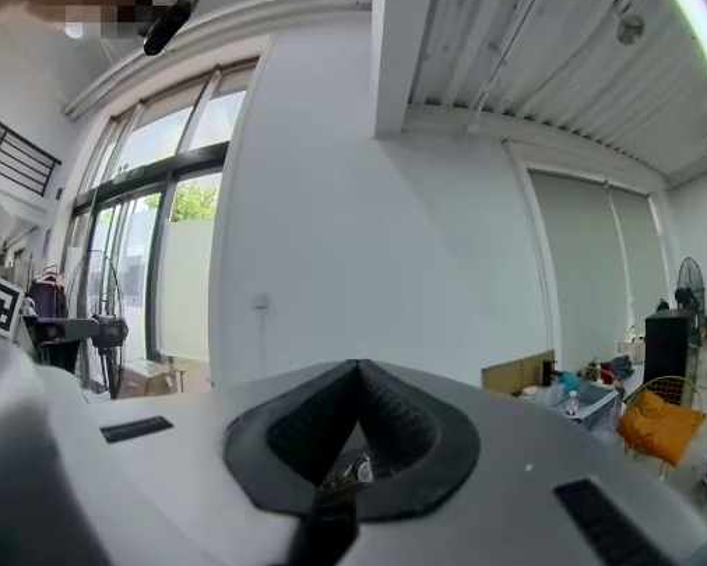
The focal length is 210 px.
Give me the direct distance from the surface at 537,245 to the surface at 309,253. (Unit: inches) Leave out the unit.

65.6

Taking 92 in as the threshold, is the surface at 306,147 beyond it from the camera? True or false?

False.

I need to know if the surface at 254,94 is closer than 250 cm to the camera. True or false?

True.

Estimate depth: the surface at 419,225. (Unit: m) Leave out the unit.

1.282

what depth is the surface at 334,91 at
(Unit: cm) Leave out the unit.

138.9

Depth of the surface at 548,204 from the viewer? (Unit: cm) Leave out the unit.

144.9

